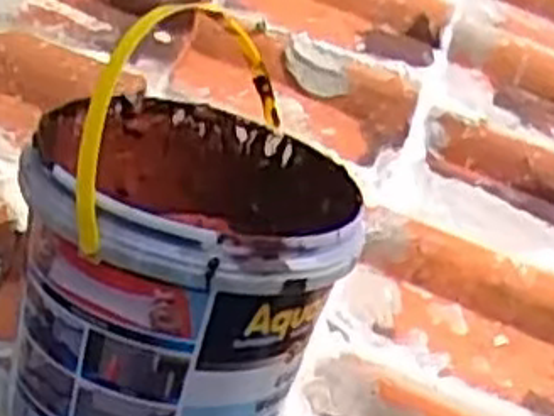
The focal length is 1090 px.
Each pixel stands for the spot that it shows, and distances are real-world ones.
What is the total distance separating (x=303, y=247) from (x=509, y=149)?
22.11 inches

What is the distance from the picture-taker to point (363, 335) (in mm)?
890

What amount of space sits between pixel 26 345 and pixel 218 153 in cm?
20.1

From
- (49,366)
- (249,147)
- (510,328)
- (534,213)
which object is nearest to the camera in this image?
(49,366)

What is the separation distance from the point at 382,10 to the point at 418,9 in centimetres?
5.2

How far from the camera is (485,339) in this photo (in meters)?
0.93

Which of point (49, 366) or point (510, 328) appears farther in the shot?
point (510, 328)

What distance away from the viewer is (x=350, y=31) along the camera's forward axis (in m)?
1.24

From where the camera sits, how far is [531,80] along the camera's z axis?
1.26 metres

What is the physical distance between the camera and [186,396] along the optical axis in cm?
61.9

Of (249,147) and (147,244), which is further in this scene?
(249,147)

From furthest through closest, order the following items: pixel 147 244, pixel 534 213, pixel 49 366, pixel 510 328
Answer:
pixel 534 213 > pixel 510 328 > pixel 49 366 > pixel 147 244

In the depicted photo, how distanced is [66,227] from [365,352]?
0.35 meters

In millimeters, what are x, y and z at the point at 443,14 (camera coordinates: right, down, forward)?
(198, -230, 1292)

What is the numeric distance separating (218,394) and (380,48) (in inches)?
26.80

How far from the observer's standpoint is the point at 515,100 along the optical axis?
4.017ft

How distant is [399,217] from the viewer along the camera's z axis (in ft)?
3.23

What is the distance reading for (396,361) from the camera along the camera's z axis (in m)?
0.87

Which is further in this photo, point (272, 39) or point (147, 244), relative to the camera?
point (272, 39)

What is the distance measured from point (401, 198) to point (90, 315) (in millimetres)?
489

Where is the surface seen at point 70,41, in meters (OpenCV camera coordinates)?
(-0.198, -0.159, 1.053)

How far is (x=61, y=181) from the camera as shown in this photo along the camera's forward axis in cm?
58.8

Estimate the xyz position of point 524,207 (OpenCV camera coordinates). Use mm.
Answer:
(244, -1, 1068)
